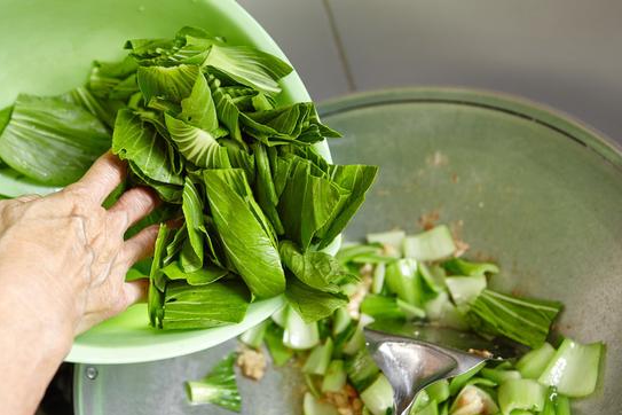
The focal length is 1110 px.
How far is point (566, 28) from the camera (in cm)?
91.9
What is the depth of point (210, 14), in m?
0.811
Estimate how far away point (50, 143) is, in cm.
82.3
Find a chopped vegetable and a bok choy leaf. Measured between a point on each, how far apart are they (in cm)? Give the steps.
Chopped vegetable: pixel (574, 368), depth ≈ 83.7 cm
Bok choy leaf: pixel (217, 386), depth ≈ 89.8 cm
Difference in the image plane ≈ 27.2 cm
Depth difference = 89.8 − 83.7 = 6.1 cm
Straight-line distance = √(difference in the image plane² + depth difference²) = √(27.2² + 6.1²) = 27.9 cm
